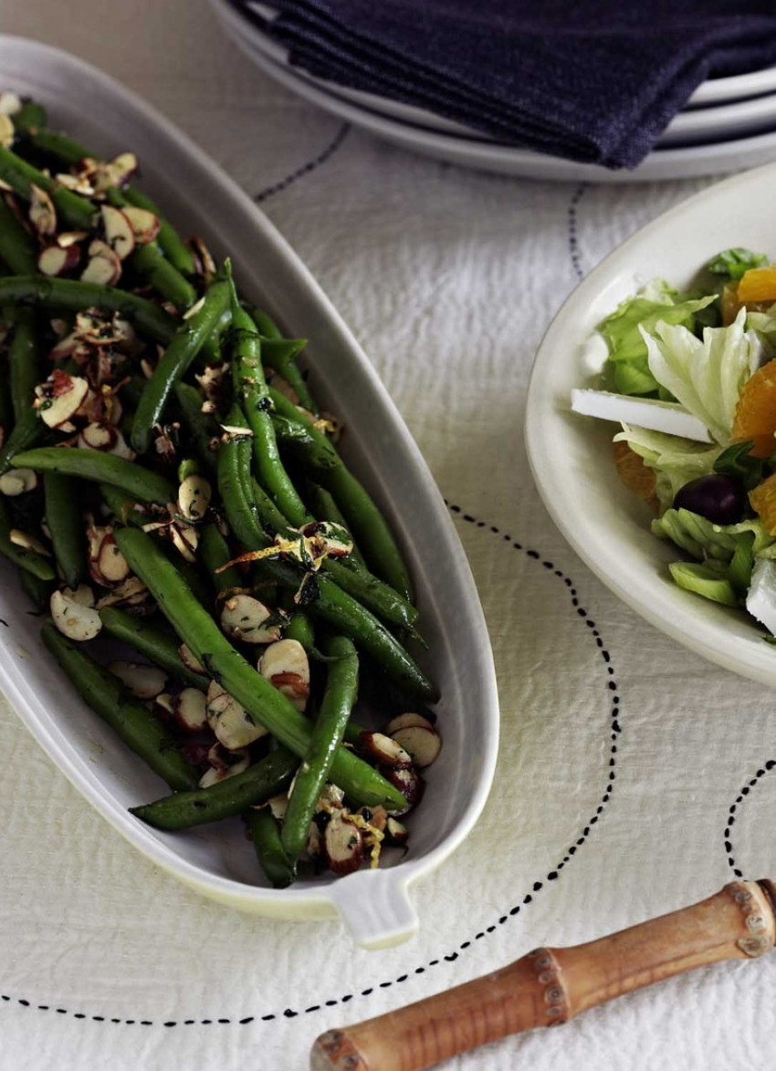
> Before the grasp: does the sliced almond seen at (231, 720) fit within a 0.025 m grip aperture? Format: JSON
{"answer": true}
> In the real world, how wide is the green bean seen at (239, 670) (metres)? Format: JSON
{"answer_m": 0.010}
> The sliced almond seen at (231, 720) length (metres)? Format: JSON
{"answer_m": 0.021}
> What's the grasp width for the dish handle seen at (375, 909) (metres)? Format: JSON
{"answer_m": 0.025}
